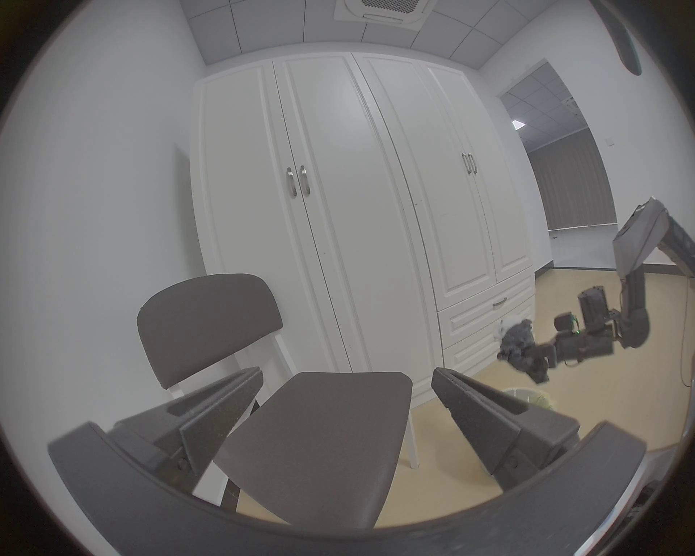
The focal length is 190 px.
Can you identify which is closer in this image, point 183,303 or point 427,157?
point 183,303

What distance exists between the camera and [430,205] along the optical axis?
69.2cm

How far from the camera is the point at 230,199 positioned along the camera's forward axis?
0.56 m

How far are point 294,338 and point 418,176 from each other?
0.78 meters

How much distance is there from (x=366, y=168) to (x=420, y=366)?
2.723 feet

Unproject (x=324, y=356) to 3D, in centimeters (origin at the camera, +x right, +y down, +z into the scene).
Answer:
(-8.3, 28.2, 65.1)

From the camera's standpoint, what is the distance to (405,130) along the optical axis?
25.73 inches

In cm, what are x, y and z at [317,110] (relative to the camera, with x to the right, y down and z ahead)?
(-11.7, -67.0, 58.6)

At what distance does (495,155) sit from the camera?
75.4cm

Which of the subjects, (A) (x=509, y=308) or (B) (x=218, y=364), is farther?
(A) (x=509, y=308)

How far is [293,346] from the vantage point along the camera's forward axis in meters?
0.63

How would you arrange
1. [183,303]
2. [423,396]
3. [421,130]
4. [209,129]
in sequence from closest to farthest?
[183,303] < [209,129] < [421,130] < [423,396]

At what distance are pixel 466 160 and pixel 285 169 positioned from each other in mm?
821

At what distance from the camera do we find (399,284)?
68.6 centimetres

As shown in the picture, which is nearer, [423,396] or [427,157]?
[427,157]

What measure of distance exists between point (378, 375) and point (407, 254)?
17.23 inches

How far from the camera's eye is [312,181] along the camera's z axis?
605 millimetres

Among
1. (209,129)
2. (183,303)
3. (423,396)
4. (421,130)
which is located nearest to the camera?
(183,303)

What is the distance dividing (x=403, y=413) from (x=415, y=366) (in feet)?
1.52

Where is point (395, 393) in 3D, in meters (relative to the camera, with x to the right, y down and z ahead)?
(0.107, 0.254, 0.372)

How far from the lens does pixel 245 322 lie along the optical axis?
46.2cm

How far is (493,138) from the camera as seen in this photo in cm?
74.9

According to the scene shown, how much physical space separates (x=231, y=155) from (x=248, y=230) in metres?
0.31
